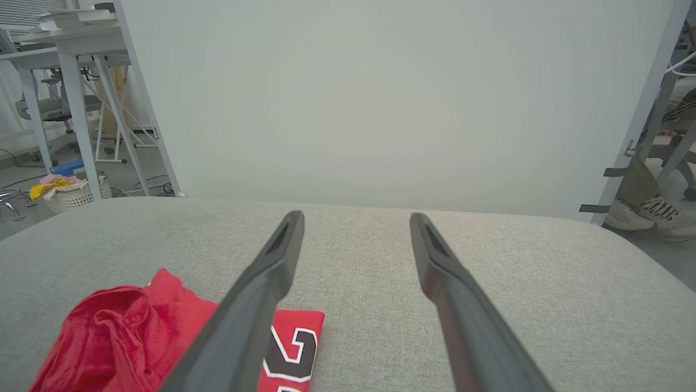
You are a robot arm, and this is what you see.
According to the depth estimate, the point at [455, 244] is 14.8 inches from the camera.
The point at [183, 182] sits 34.3 inches from the camera.
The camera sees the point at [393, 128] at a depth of 25.0 inches.
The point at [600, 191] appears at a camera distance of 23.4 inches.
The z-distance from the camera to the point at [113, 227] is 17.5 inches.
